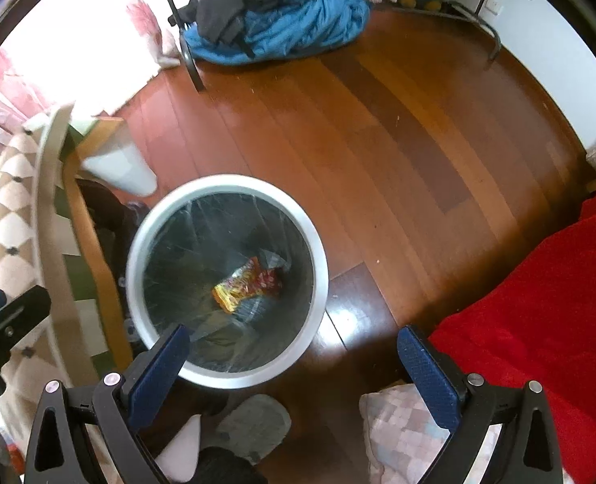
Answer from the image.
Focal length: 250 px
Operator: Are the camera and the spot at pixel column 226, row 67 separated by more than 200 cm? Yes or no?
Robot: No
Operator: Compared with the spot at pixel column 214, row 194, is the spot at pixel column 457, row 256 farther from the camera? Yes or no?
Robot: Yes
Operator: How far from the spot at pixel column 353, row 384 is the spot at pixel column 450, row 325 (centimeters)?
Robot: 23.9
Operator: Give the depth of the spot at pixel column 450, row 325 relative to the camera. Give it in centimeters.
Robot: 36.6
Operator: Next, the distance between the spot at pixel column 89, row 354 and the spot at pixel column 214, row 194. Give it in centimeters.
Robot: 25.6
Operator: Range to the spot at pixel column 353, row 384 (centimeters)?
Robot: 46.3
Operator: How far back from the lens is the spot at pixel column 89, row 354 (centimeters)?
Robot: 19.2
